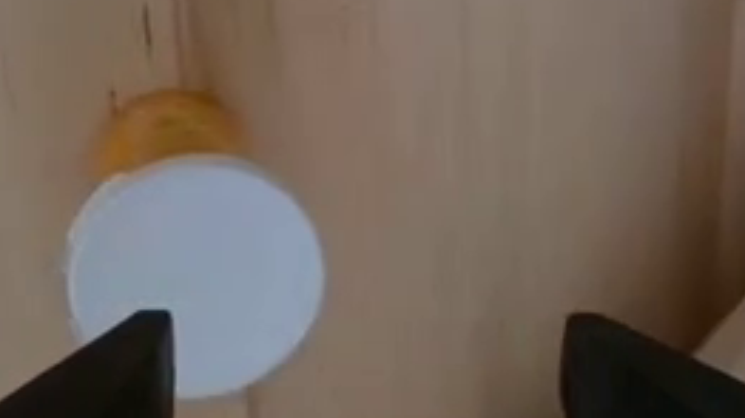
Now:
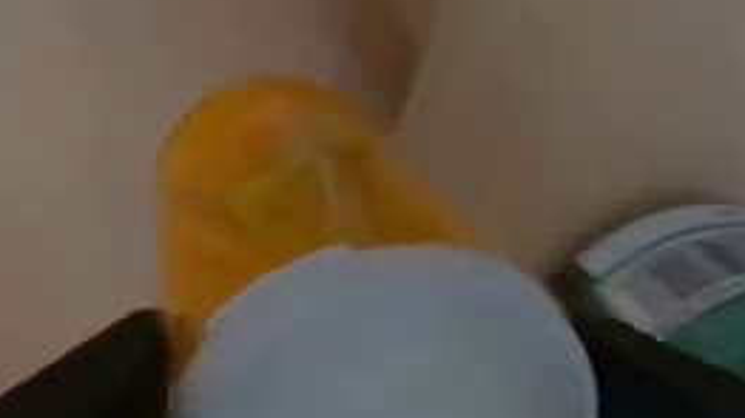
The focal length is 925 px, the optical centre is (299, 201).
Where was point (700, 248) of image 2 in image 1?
out of view
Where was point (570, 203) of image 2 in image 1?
out of view
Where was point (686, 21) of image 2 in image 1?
out of view
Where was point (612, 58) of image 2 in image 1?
out of view
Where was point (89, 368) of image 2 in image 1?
on the gripper
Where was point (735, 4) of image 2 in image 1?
out of view
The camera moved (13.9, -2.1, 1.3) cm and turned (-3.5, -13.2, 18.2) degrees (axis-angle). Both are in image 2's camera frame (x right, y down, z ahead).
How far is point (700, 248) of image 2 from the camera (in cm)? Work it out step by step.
In image 1: out of view, so can't triangulate
Depth by eye ~ 15.7 cm
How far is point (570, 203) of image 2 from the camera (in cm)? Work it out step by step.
In image 1: out of view, so can't triangulate
Depth by eye ~ 17.8 cm
